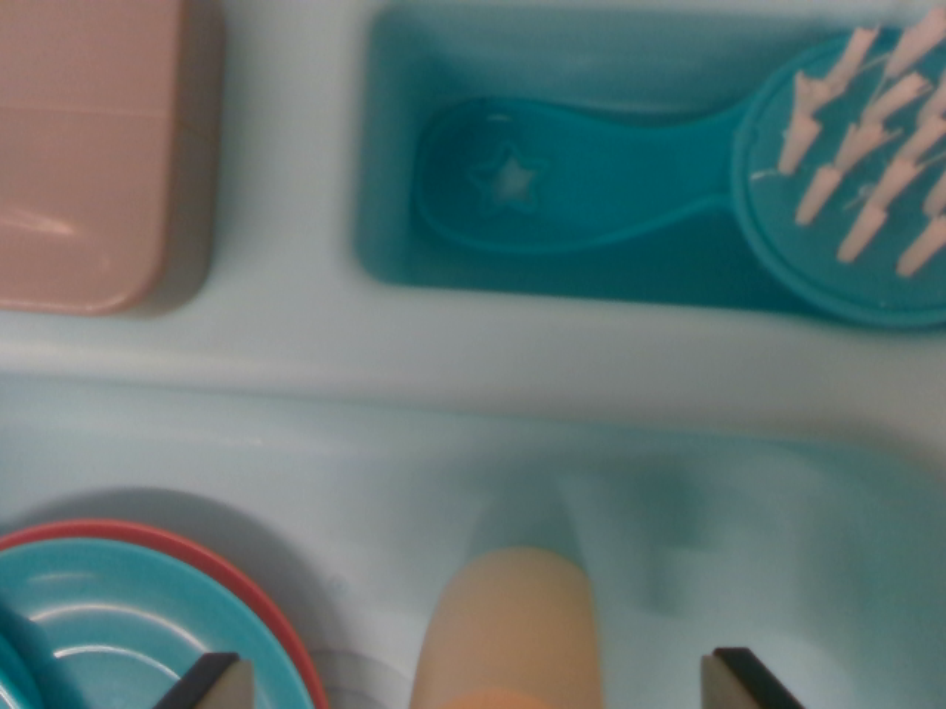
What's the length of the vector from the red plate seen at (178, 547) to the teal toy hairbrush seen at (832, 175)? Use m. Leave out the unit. 0.139
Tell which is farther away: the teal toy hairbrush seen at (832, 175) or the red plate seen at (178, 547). red plate
